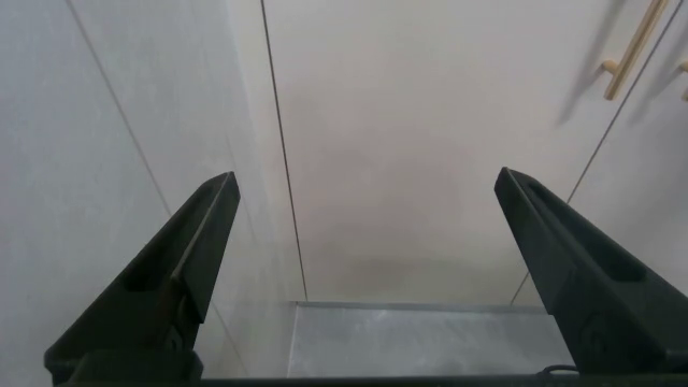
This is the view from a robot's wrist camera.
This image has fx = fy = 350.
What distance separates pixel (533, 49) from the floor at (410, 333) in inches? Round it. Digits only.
23

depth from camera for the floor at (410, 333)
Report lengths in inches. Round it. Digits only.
30

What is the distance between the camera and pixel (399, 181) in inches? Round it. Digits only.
21

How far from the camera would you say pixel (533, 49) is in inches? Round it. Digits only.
15

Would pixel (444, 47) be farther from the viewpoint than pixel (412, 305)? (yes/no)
No

